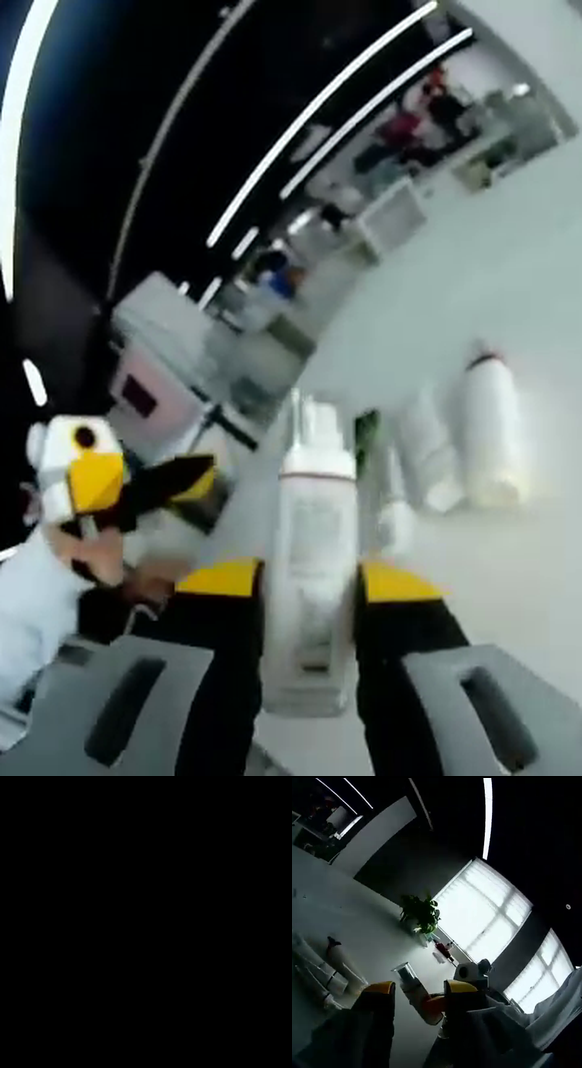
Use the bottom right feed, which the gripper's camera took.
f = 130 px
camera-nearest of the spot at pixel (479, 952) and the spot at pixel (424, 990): The spot at pixel (424, 990)
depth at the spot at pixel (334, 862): 176 centimetres
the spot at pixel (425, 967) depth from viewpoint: 69 centimetres
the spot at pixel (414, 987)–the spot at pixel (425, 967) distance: 54 centimetres
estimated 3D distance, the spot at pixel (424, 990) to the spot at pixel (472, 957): 238 centimetres
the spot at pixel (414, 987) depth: 17 centimetres
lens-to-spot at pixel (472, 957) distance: 238 centimetres
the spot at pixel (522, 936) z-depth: 222 centimetres
